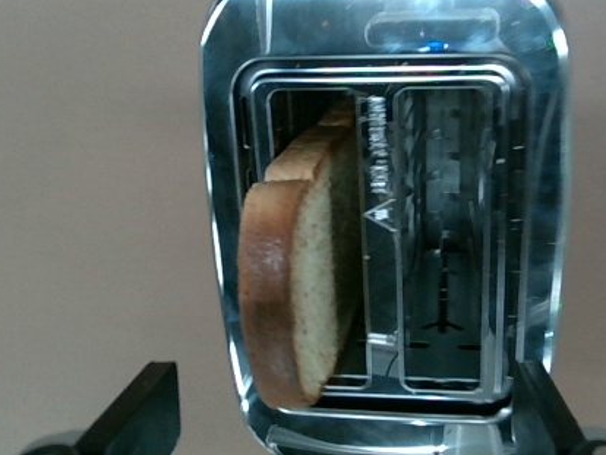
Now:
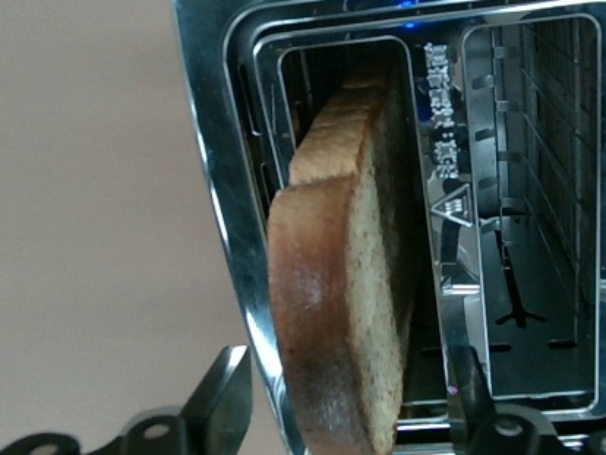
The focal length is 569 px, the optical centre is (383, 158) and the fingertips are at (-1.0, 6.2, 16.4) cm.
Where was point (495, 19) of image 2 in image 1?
[417, 84]
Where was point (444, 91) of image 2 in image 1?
[381, 130]
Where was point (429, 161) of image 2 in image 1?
[366, 179]
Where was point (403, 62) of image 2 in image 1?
[355, 107]
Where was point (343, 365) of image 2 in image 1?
[282, 307]
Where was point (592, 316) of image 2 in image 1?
[483, 317]
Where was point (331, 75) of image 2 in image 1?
[312, 115]
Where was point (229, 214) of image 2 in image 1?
[219, 204]
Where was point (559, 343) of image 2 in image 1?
[466, 346]
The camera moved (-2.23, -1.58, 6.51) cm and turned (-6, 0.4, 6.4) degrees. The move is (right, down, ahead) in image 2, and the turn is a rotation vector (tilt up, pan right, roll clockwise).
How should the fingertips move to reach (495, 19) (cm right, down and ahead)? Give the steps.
Same point in image 1: (417, 84)
Lens distortion: small
Without the rotation = (417, 84) rotated by (6, -0.4, -6.4) degrees = (402, 19)
Parallax in x = 402 - 495 = -93 px
Pixels from centre = 402 - 383 = 19 px
Depth = (focal length · move right - pixels from centre · move ahead) / parallax = (569 · (-2.23) - 19 · 6.51) / (-93) = (-1268.87 - 123.69) / (-93) = -1392.56 / (-93) = 15.0 cm
Right of the camera = (x - centre x) · depth / focal length = (495 - 383) · 15.0 / 569 = 3.0 cm
Down from the camera = (y - centre y) · depth / focal length = (19 - 158) · 15.0 / 569 = -3.7 cm
Offset = (right, down, depth) - fingertips = (3.0, -3.7, 15.0) - (-1.0, 6.2, 16.4) = (4.0, -9.9, -1.4) cm
Between the fingers? no
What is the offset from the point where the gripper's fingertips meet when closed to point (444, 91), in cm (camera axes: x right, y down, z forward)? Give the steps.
Same point in image 1: (381, 130)
Lens distortion: small
Without the rotation = (381, 130) rotated by (6, -0.4, -6.4) degrees = (370, 70)
Parallax in x = 370 - 444 = -74 px
Pixels from centre = 370 - 383 = -13 px
Depth = (focal length · move right - pixels from centre · move ahead) / parallax = (569 · (-2.23) - (-13) · 6.51) / (-74) = (-1268.87 - (-84.63)) / (-74) = -1184.24 / (-74) = 16.0 cm
Right of the camera = (x - centre x) · depth / focal length = (444 - 383) · 16.0 / 569 = 1.7 cm
Down from the camera = (y - centre y) · depth / focal length = (91 - 158) · 16.0 / 569 = -1.9 cm
Offset = (right, down, depth) - fingertips = (1.7, -1.9, 16.0) - (-1.0, 6.2, 16.4) = (2.7, -8.1, -0.4) cm
Between the fingers? no
